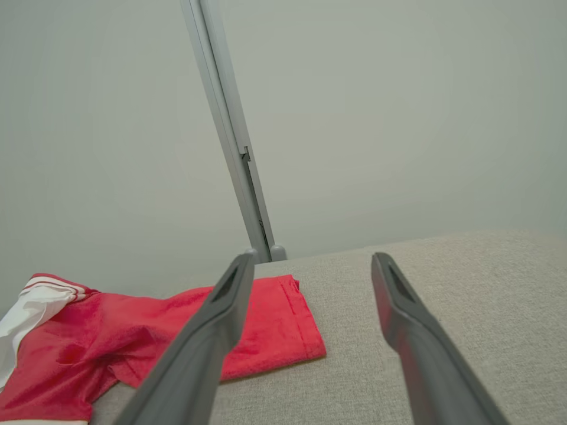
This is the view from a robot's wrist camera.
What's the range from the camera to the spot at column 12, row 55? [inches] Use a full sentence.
From where the picture was taken, the spot at column 12, row 55 is about 25.8 inches away.
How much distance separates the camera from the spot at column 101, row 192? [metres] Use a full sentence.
The z-distance from the camera to the spot at column 101, row 192 is 0.750 metres.
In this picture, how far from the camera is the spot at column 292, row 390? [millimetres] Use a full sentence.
The z-distance from the camera to the spot at column 292, row 390 is 218 millimetres.
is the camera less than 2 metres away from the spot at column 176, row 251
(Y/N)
Y
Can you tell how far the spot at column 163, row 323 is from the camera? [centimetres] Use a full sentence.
The spot at column 163, row 323 is at a depth of 26.6 centimetres.
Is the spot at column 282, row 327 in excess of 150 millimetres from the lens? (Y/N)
Y
